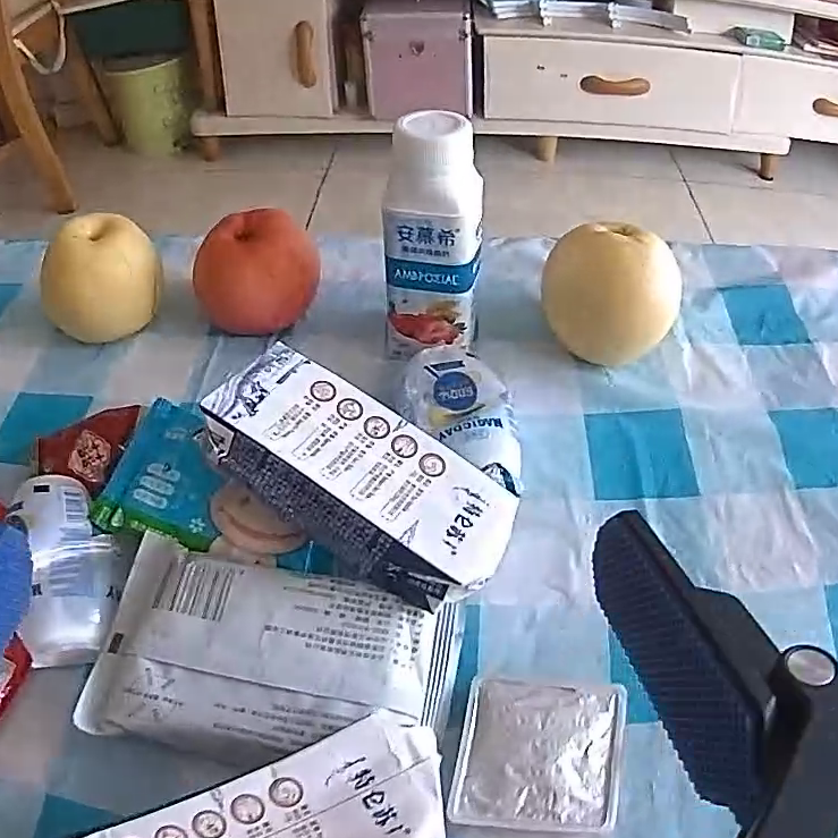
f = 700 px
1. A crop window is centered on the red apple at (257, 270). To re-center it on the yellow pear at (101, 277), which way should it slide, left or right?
left
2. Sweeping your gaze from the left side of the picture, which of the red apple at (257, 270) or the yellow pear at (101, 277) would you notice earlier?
the yellow pear
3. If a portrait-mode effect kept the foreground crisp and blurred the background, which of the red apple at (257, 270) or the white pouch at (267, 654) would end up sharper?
the white pouch
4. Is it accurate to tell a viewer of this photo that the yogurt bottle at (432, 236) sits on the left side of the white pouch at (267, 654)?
no
